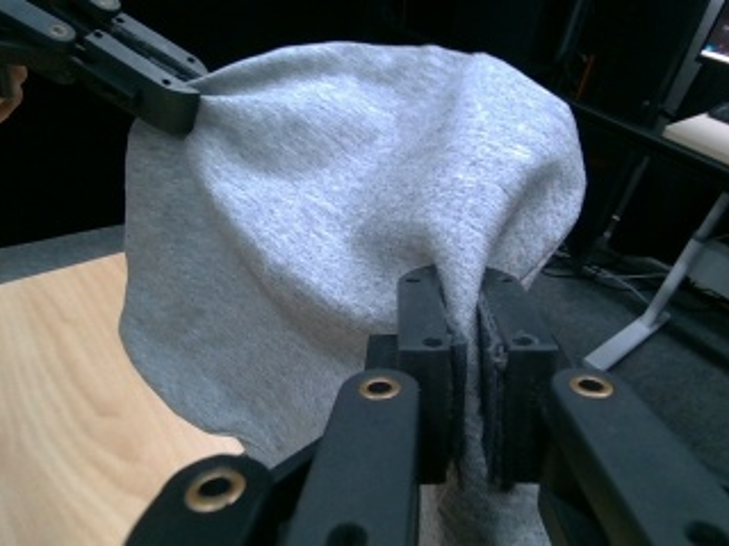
Q1. Could you check which is nearer to the camera, point [151, 226] or point [472, 201]?
A1. Point [472, 201]

Q2. How much distance separates the camera from point [591, 340]? No need to be exact.
A2. About 156 cm

Q3. Distance of point [552, 303] relative to point [386, 383]? No need to be exact.
A3. About 175 cm

Q4. How much is the distance from point [472, 201] to point [290, 112]? No need to be exact.
A4. About 9 cm

Q5. what depth is point [290, 112] at
No need to be exact.
A5. About 18 cm

Q6. Could you figure out which of point [281, 158] and point [552, 303] is farther away?
A6. Point [552, 303]

